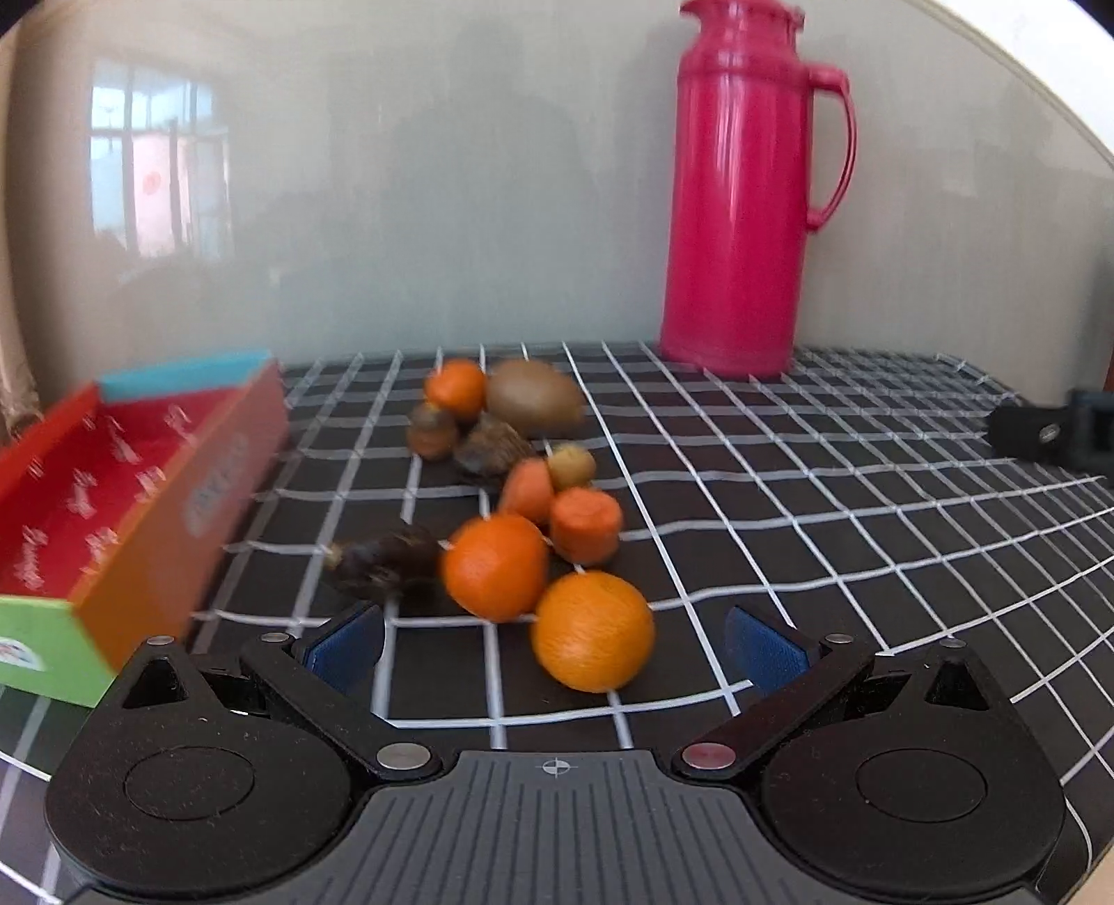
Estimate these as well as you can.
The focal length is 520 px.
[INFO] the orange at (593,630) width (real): 3.9 cm
